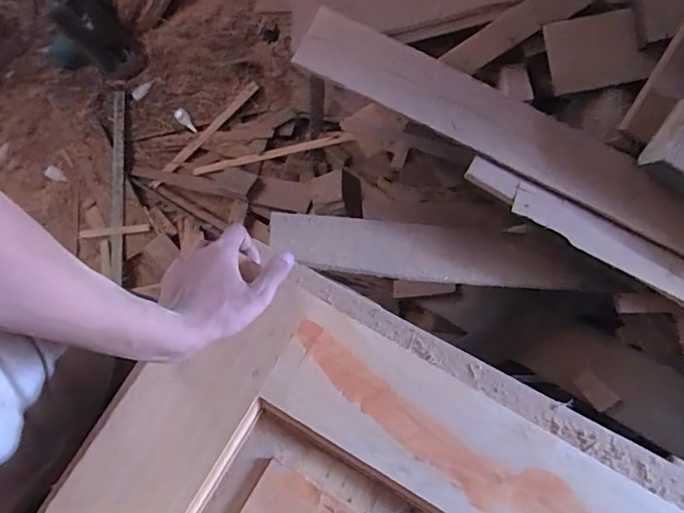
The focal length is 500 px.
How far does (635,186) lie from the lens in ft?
2.254

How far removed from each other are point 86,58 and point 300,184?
87.2 cm

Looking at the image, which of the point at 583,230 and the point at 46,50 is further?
the point at 46,50

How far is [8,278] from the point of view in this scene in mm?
280

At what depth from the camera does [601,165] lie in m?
0.690

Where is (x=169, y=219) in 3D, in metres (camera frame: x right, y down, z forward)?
(-0.500, -0.106, 1.445)

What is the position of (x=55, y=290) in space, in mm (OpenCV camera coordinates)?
(-175, 21, 302)

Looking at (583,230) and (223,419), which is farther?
(583,230)

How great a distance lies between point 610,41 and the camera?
736mm

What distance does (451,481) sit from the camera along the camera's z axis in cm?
41.4

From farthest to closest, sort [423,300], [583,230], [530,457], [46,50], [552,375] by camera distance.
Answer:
[46,50], [423,300], [552,375], [583,230], [530,457]

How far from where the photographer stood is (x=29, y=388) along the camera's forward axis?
44.5cm

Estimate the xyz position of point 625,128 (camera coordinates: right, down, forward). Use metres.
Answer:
(0.389, -0.176, 0.696)

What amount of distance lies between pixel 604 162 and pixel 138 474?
67.5 cm

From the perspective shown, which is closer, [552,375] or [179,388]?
[179,388]

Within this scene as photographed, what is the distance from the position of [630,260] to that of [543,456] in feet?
1.103

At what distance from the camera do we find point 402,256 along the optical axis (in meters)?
0.669

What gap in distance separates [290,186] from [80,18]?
85.5 centimetres

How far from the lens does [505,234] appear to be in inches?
27.62

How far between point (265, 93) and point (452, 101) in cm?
90.2

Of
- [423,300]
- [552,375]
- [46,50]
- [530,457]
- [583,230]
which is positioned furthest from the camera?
[46,50]

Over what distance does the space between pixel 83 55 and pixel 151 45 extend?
22.7 cm

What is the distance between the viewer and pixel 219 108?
1.525 meters
